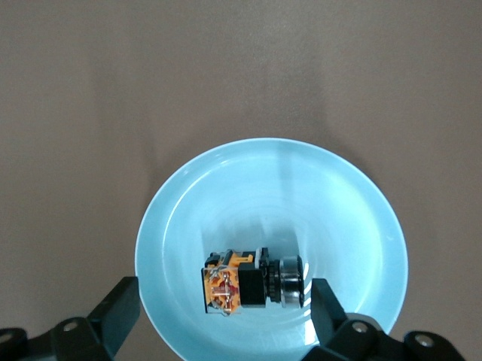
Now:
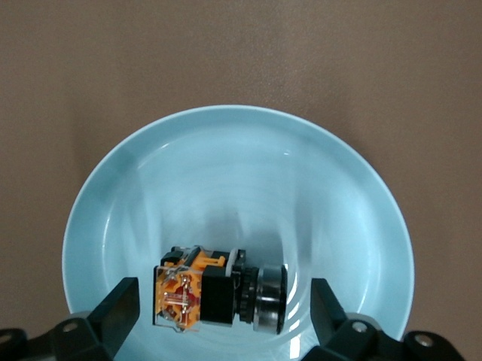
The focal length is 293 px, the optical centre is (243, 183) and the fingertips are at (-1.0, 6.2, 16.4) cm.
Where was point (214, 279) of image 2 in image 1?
[246, 272]
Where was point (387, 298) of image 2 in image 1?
[388, 283]
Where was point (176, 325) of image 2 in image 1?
[223, 311]
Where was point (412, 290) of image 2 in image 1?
[407, 276]
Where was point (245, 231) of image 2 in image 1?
[267, 232]
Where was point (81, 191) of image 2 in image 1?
[147, 216]
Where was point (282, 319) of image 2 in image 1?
[302, 295]
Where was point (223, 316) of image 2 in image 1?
[257, 299]
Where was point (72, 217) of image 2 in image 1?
[139, 237]
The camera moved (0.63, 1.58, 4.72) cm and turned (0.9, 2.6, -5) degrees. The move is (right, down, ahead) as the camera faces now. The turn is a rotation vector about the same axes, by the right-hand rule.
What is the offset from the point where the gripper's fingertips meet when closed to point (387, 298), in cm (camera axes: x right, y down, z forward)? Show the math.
In image 1: (388, 283)
Lens distortion: small
With the camera's turn undone = (388, 283) rotated by (-0.9, -2.6, 5) degrees = (363, 298)
Shift in x = 363 - 387 = -24 px
Pixels from centre = 363 - 243 = 120 px
Depth = (focal length × move right - pixels from centre × move ahead) / shift = (293 × 0.63 - 120 × 4.72) / (-24) = (184.59 - 566.4) / (-24) = -381.81 / (-24) = 15.9 cm
Right of the camera = (x - centre x) × depth / focal length = (387 - 243) × 15.9 / 293 = 7.8 cm
Down from the camera = (y - centre y) × depth / focal length = (298 - 183) × 15.9 / 293 = 6.2 cm
From the fingertips = (right, down, depth) - fingertips = (7.8, 6.2, 15.9) - (-1.0, 6.2, 16.4) = (8.8, 0.0, -0.5) cm
Would the fingertips close on that exact spot? no
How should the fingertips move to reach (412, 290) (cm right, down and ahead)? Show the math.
In image 1: (407, 276)
Lens distortion: small
With the camera's turn undone = (407, 276) rotated by (-0.9, -2.6, 5) degrees = (382, 292)
Shift in x = 382 - 412 = -30 px
Pixels from centre = 382 - 243 = 139 px
Depth = (focal length × move right - pixels from centre × move ahead) / shift = (293 × 0.63 - 139 × 4.72) / (-30) = (184.59 - 656.08) / (-30) = -471.49 / (-30) = 15.7 cm
Right of the camera ≈ 9.2 cm
Down from the camera ≈ 5.8 cm
From the fingertips = (right, down, depth) - fingertips = (9.2, 5.8, 15.7) - (-1.0, 6.2, 16.4) = (10.2, -0.4, -0.7) cm
Would the fingertips close on that exact spot? no
